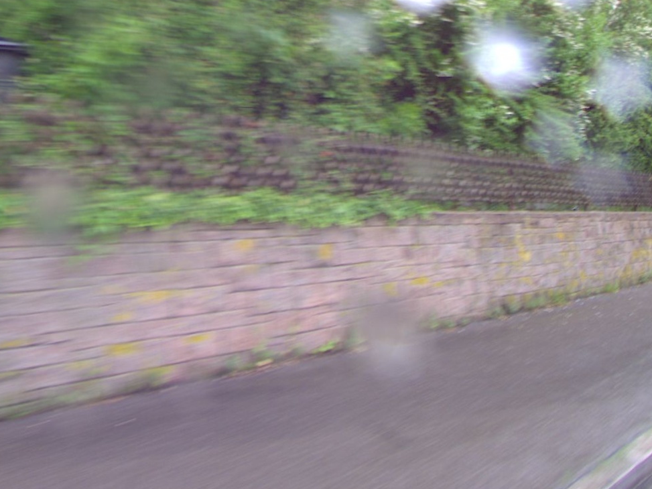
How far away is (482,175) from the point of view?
26.1 ft

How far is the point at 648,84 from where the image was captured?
1324 centimetres

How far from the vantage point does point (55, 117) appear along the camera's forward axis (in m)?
3.87

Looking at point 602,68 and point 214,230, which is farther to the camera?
point 602,68

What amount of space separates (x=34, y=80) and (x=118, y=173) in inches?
32.5

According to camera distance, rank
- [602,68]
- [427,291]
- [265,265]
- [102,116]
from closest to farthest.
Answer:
1. [102,116]
2. [265,265]
3. [427,291]
4. [602,68]

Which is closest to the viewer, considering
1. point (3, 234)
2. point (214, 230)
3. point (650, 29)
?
point (3, 234)

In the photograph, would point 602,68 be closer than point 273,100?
No

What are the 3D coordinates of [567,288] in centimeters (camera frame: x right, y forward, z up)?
(321, 958, -55)

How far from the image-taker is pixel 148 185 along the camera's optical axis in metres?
4.45

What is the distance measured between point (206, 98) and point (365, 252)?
2017mm

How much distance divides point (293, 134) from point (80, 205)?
105 inches

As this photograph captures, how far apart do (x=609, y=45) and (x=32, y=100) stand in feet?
34.9

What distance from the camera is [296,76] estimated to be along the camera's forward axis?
6225 mm

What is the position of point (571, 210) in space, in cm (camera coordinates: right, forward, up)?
(335, 980, 48)

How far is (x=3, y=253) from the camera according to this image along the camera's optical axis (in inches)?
143

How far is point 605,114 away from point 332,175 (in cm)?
872

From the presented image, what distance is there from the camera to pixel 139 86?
15.3 feet

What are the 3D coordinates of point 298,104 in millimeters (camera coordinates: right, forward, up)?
(-269, 6363, 1301)

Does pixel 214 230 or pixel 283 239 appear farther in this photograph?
pixel 283 239

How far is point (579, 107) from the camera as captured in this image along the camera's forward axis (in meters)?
11.8

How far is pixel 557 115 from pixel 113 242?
7814mm

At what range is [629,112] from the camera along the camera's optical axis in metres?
13.6
